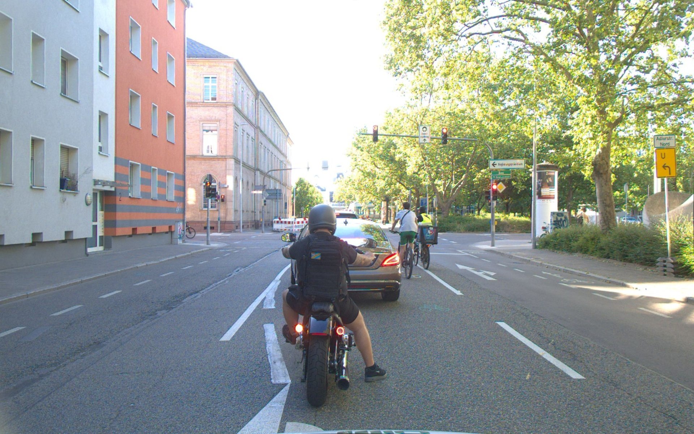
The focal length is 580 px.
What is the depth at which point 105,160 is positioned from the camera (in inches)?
823

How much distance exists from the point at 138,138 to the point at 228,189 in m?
23.9

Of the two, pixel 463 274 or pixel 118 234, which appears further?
pixel 118 234

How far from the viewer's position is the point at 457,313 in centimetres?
927

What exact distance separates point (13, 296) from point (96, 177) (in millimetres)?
9835

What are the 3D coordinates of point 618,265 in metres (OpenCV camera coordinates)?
(8.15, 1.51, 17.86)

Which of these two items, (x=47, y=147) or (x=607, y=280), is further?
(x=47, y=147)

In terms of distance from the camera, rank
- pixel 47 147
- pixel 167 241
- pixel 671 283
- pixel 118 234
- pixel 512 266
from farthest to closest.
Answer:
1. pixel 167 241
2. pixel 118 234
3. pixel 512 266
4. pixel 47 147
5. pixel 671 283

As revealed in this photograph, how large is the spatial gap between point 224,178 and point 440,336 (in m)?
42.6

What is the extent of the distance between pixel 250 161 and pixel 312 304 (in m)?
53.8

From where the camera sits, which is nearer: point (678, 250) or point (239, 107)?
point (678, 250)

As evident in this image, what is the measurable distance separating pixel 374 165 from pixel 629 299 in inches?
2611

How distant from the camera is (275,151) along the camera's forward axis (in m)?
76.2

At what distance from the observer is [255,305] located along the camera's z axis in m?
10.0

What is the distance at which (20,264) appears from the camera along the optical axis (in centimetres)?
1561

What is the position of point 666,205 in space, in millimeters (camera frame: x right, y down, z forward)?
(10080, -233, 18734)

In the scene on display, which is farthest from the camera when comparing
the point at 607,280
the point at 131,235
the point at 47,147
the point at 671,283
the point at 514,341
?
the point at 131,235

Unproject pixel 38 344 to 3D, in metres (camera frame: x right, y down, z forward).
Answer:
(-3.87, 1.53, 7.19)

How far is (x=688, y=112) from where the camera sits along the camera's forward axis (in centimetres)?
2325

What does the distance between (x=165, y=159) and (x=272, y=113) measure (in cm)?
4429

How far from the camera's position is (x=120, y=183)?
22114 mm

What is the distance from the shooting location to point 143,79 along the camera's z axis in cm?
2474

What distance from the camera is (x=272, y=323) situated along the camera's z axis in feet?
27.0
